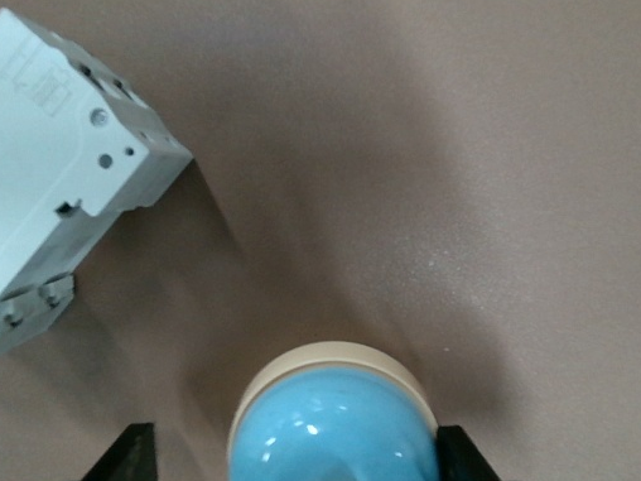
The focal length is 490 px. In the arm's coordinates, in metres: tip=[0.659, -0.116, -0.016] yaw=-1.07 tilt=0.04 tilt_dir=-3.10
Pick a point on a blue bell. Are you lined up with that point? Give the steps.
Blue bell: pixel (332, 453)
Spot straight below the gripper: (296, 431)
Gap right in the image ~ 0.012 m
Gap up in the image ~ 0.018 m, ignoring height (the point only appears below the landing spot because of the viewpoint)
Image right, in the arm's axes = (cos(yaw), sin(yaw)) = (cos(-1.07), sin(-1.07)) = (0.480, -0.877)
Image up, in the arm's axes = (-sin(yaw), cos(yaw)) = (0.877, 0.480)
Move = gap right * image right + gap up * image up = 0.012 * (0.480, -0.877) + 0.018 * (0.877, 0.480) = (0.022, -0.002) m
Target = tip + move = (0.659, -0.116) + (0.022, -0.002) = (0.681, -0.118) m
Distance to move = sqrt(0.022**2 + (-0.002)**2) = 0.022 m
Lined up (within 0.02 m)? 0.022 >= 0.02, so no
